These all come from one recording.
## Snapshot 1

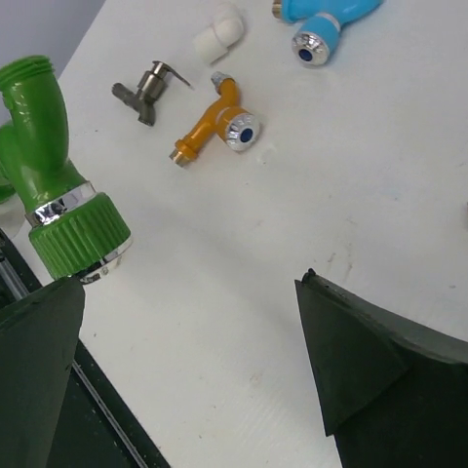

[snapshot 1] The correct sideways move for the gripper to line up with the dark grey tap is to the left.
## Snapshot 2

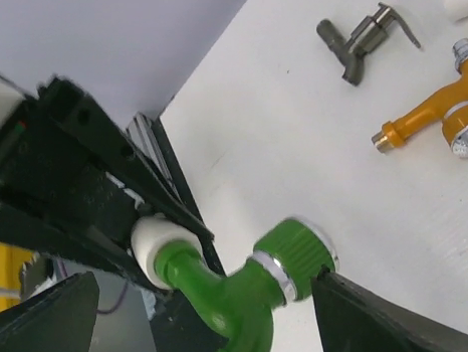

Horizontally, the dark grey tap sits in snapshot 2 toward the right.
